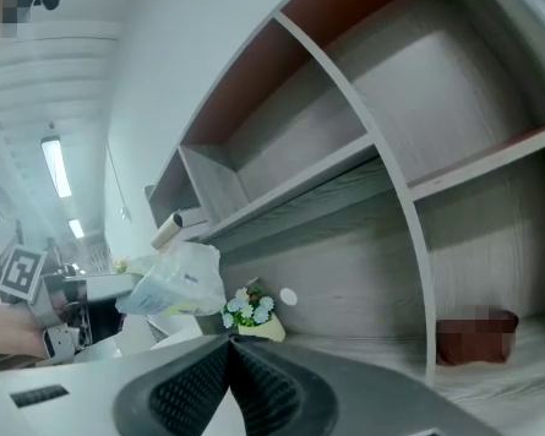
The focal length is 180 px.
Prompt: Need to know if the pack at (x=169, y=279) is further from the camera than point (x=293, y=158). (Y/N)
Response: N

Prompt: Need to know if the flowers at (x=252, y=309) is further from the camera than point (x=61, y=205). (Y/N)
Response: N

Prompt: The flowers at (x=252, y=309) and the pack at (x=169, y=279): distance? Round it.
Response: 29 cm

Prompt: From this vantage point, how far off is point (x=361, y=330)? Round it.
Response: 35 cm

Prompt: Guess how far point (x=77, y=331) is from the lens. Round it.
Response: 12 cm

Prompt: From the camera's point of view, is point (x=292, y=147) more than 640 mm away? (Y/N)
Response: N

